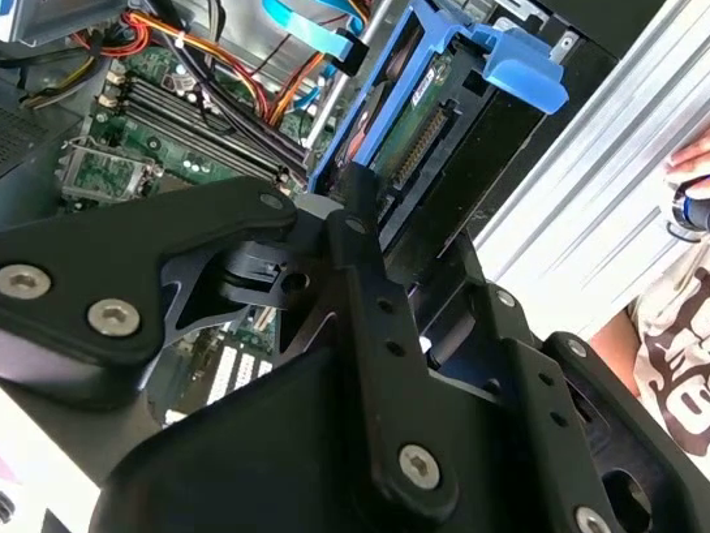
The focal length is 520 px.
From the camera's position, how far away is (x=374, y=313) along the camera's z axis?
3.48 inches

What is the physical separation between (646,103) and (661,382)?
16.65 inches

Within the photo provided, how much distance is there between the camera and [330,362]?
0.273 feet

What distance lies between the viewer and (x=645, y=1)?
0.706 ft

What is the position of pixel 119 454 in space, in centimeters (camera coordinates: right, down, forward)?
(-2.9, 2.3, 6.4)

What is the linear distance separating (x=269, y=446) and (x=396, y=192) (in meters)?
0.09

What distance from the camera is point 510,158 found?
0.414 feet

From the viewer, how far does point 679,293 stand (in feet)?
2.23

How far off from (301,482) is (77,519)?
2.7cm

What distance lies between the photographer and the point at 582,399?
0.350 feet

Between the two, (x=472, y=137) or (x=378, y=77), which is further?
(x=378, y=77)

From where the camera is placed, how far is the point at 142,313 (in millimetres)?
71

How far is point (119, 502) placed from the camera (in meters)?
0.05

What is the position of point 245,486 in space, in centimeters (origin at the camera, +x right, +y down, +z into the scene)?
(-1.3, 2.5, 6.0)

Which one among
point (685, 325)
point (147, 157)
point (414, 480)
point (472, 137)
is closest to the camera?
point (414, 480)

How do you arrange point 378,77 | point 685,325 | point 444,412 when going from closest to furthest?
point 444,412 < point 378,77 < point 685,325

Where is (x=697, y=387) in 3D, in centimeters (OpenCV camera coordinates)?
(40.9, 14.5, 61.1)

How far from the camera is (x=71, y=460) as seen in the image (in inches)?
2.41

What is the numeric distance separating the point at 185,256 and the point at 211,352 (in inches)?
17.57

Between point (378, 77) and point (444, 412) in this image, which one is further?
point (378, 77)

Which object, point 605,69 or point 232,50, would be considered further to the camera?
point 232,50

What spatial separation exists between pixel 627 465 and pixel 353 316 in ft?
0.20

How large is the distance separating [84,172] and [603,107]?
0.44 metres
